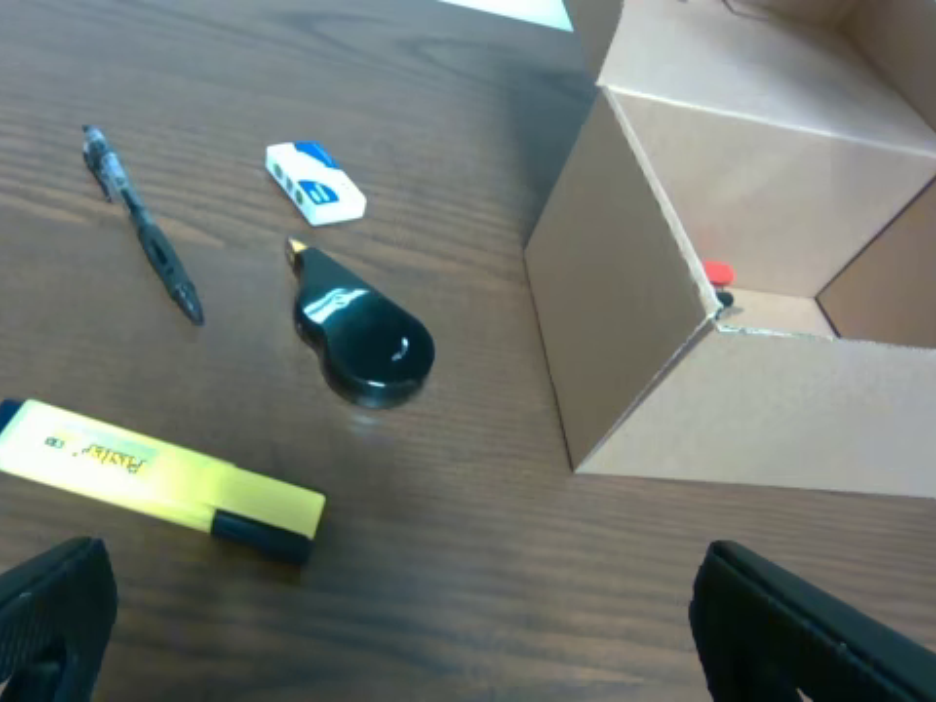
Input: Is there more horizontal room between the highlighter at [53, 447] and the right edge of the photo than between it and the left edge?
Output: yes
Input: Is this statement true or false: the pen at [96, 153] is not to the right of the eraser at [322, 192]?
Output: true
Input: Printing this photo line by line beginning at the top, would the highlighter at [53, 447] start printing earlier than the eraser at [322, 192]?
Output: no
Input: Which way, left or right in the camera view, would the highlighter at [53, 447] need to slide to close the horizontal gap with the eraser at [322, 192]?
Output: right
Input: Sliding the pen at [96, 153] straight sideways out of the frame, which way is the longer trip, right or left?
Output: right
Input: Someone ordered these by distance from the lens, farthest first: the highlighter at [53, 447], then the pen at [96, 153]. Is that wrong or correct?
Output: wrong
